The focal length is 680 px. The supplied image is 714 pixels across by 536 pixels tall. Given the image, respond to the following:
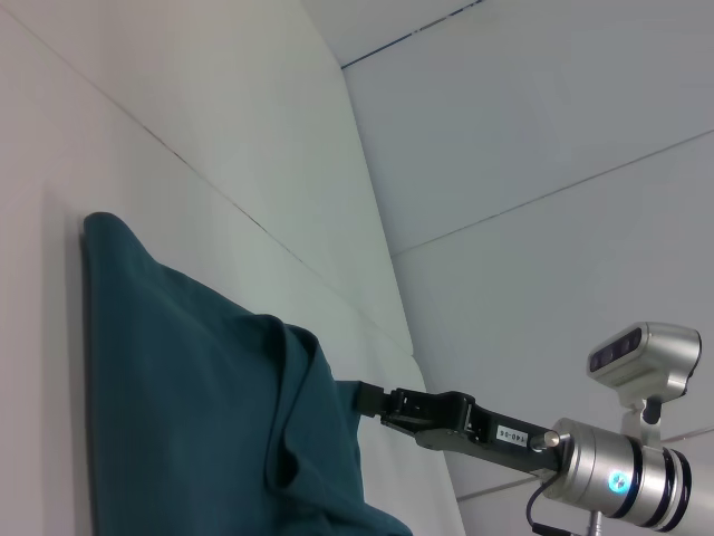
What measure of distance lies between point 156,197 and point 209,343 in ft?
0.359

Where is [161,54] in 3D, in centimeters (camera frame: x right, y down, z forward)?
(-14.8, -17.2, 53.9)

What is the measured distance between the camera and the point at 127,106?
1.503 ft

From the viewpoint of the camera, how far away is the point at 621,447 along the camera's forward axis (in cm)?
51.6

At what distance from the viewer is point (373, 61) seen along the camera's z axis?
1.195 m

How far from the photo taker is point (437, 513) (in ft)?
2.629

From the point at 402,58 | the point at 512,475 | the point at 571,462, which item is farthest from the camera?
the point at 402,58

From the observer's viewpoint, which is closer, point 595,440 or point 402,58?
point 595,440

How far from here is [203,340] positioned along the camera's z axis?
0.406m

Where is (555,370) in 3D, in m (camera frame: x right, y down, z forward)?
(0.280, 0.133, 0.931)

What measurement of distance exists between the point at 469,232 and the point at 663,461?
0.568 meters

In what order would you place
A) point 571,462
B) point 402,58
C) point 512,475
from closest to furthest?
point 571,462 < point 512,475 < point 402,58

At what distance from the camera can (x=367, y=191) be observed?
108.7 centimetres

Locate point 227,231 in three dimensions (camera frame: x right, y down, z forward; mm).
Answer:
(-96, -32, 533)

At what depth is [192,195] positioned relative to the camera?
1.643ft

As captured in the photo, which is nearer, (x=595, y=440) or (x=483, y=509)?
(x=595, y=440)

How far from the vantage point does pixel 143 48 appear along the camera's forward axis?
0.514m

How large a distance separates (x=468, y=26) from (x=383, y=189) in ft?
1.002

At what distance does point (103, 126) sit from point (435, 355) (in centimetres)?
68.2

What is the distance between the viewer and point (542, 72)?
3.486ft

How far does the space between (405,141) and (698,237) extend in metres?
0.465

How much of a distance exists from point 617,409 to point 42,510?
2.534 feet
